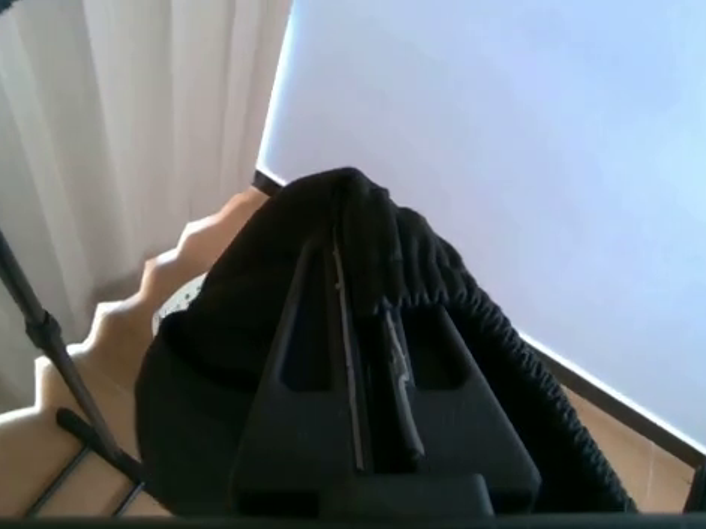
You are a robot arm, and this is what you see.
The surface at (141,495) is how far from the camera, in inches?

About 44.7 in.

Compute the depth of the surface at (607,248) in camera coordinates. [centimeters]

127.7 cm, roughly.

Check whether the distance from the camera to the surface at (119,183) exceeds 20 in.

yes

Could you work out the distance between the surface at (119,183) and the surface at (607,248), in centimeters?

Around 117.3 cm, point to point.

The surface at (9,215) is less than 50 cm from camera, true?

no

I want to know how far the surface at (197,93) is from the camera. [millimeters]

It's about 1080 mm away.

